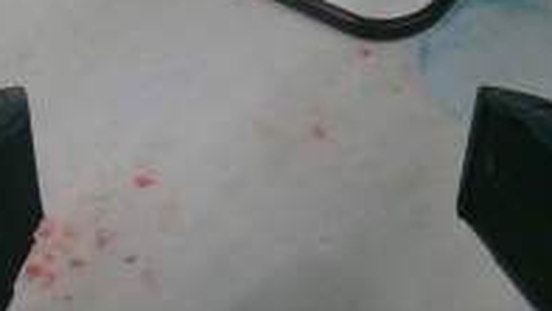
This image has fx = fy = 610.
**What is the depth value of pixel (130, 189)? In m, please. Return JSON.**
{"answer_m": 0.149}

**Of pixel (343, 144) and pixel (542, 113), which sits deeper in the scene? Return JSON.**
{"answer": "pixel (343, 144)"}

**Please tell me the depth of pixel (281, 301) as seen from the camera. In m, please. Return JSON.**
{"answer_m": 0.131}

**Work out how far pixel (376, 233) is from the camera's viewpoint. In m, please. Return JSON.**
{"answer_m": 0.138}

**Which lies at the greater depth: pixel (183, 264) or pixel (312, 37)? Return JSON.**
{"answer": "pixel (312, 37)"}

